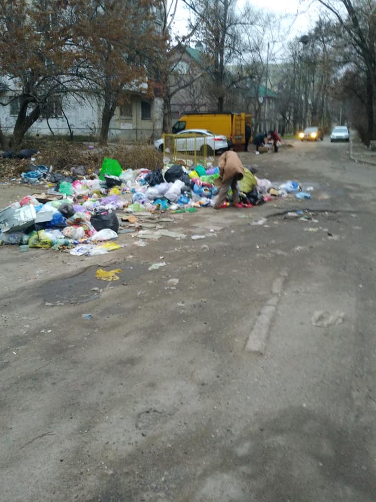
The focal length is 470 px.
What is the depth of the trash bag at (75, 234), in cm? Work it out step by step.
Endpoints: (62, 232), (85, 232)
Physical span: about 38.0 cm
Span in pixels = 85 - 62 = 23 px
Distance = focal length * physical span / span in pixels = 470 * 38.0 / 23 = 776.5 cm
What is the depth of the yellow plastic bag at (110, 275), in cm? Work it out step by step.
Endpoints: (95, 272), (121, 273)
Physical span: about 32.2 cm
Span in pixels = sqrt((121 - 95)^2 + (273 - 272)^2) = 26 px
Distance = focal length * physical span / span in pixels = 470 * 32.2 / 26 = 582.1 cm
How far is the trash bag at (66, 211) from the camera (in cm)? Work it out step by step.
Endpoints: (62, 203), (72, 216)
Physical span: about 29.0 cm
Span in pixels = sqrt((72 - 62)^2 + (216 - 203)^2) = 16 px
Distance = focal length * physical span / span in pixels = 470 * 29.0 / 16 = 851.9 cm
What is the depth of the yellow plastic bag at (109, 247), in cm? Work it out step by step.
Endpoints: (97, 246), (120, 246)
Physical span: about 36.1 cm
Span in pixels = 120 - 97 = 23 px
Distance = focal length * physical span / span in pixels = 470 * 36.1 / 23 = 737.7 cm
